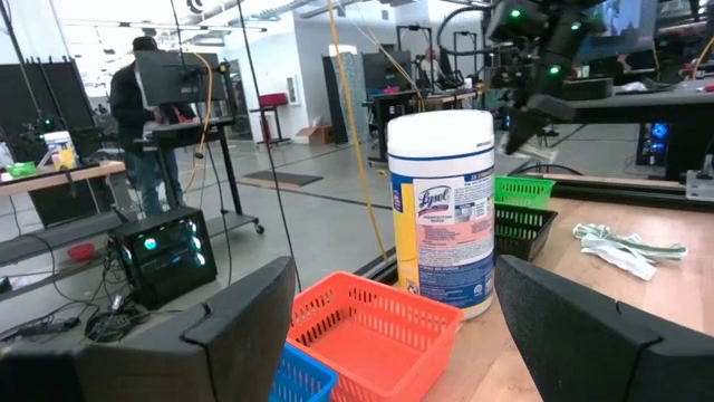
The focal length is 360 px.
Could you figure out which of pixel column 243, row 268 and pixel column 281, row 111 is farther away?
pixel column 281, row 111
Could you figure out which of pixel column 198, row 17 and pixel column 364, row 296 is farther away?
pixel column 198, row 17
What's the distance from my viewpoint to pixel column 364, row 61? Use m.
4.73 m
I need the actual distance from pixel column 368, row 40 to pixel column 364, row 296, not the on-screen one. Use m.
5.47 m
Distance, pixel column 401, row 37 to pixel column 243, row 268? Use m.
4.22 m
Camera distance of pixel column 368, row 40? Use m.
5.25 m
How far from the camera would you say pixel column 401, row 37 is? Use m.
5.12 m
